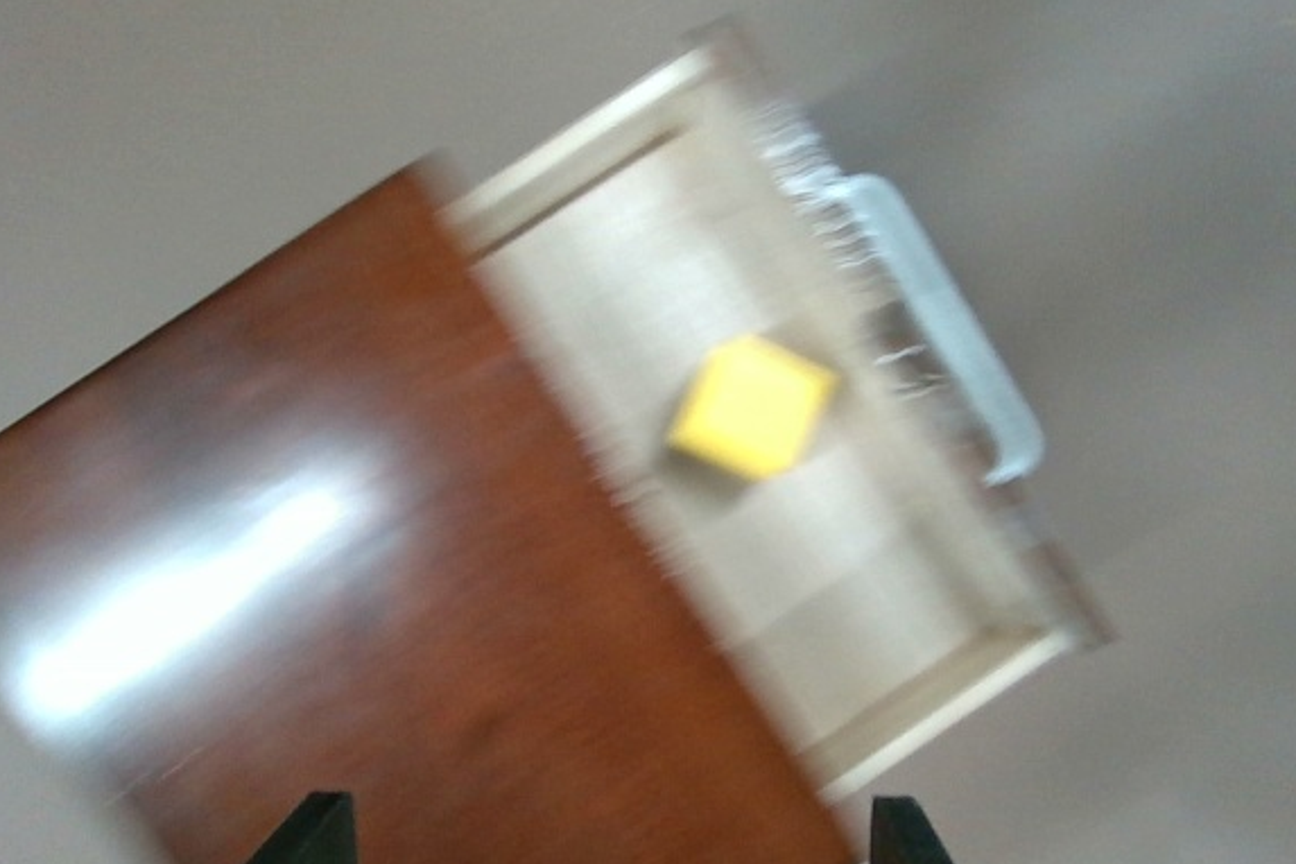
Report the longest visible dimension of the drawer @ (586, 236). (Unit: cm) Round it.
around 33 cm
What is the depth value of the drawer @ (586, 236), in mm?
around 500 mm
